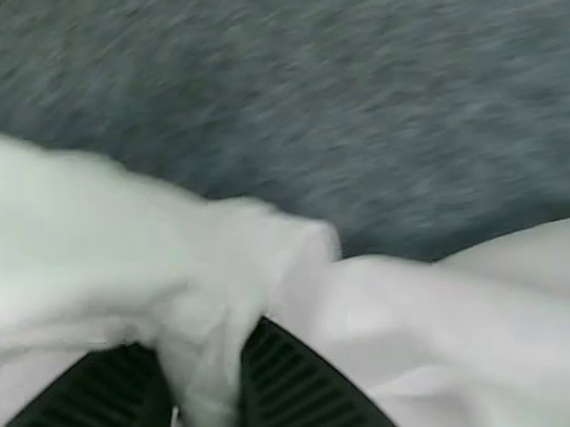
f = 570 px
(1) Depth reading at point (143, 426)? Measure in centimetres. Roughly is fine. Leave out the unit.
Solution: 9
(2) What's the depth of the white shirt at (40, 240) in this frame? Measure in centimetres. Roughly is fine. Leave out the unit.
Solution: 14
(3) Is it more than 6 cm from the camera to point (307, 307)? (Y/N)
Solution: Y
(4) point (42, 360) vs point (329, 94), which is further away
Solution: point (329, 94)
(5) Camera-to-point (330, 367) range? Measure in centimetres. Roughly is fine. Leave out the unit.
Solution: 10
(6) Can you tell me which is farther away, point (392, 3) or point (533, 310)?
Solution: point (392, 3)
